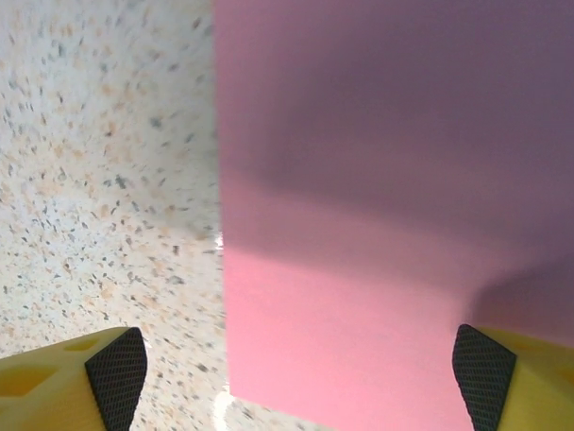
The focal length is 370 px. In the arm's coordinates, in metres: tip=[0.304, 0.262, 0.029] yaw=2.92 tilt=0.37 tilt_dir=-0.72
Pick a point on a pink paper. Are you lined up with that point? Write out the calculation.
Pink paper: pixel (408, 119)
Going straight down, the gripper lands at: (322, 303)
Error right in the image ≈ 0.021 m
Error up in the image ≈ 0.054 m
Image right, in the arm's axes = (cos(yaw), sin(yaw)) = (cos(2.92), sin(2.92)) = (-0.976, 0.220)
Image up, in the arm's axes = (-sin(yaw), cos(yaw)) = (-0.220, -0.976)
Move = error right · image right + error up · image up = 0.021 · (-0.976, 0.220) + 0.054 · (-0.220, -0.976) = (-0.032, -0.048) m
Target = tip + move = (0.304, 0.262) + (-0.032, -0.048) = (0.272, 0.214) m
Distance to move = √((-0.032)² + (-0.048)²) = 0.058 m
Lined up (within 0.02 m)? 0.058 ≥ 0.02, so no
